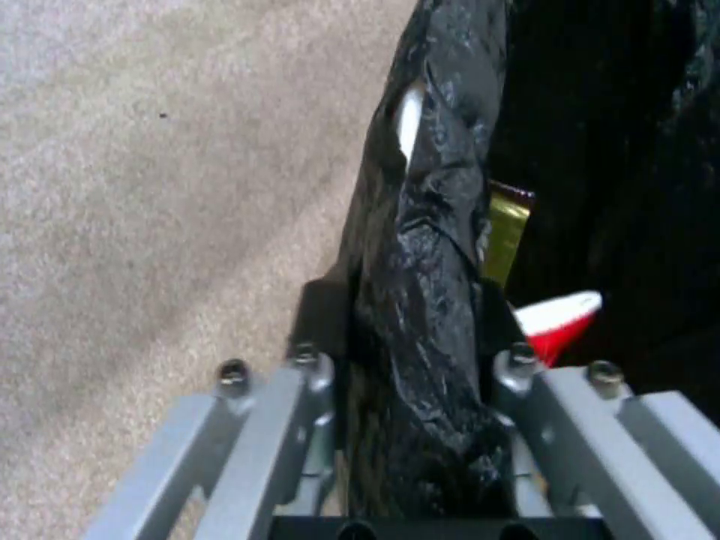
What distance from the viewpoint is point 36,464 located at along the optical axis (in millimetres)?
259

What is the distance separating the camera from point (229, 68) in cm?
35.4

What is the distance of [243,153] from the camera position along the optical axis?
34.3 cm

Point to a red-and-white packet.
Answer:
(559, 322)

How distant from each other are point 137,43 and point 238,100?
96mm

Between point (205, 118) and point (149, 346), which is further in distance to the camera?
point (205, 118)

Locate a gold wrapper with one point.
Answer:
(506, 232)

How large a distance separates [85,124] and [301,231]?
0.19 metres

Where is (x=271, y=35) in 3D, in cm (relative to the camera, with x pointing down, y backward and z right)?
(-18.2, -37.4, -9.3)

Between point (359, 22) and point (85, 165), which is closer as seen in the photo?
point (85, 165)

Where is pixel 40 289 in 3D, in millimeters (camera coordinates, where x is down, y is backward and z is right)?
(10, -279, -248)

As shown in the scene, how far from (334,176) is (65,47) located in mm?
248

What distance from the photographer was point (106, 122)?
0.31 m

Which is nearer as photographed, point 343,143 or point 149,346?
point 149,346

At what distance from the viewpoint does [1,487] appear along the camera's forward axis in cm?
25.2

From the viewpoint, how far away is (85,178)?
0.30 m

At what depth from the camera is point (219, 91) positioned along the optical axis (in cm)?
34.8

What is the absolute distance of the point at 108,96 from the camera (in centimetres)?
31.9

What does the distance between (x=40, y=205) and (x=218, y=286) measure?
14.4 cm
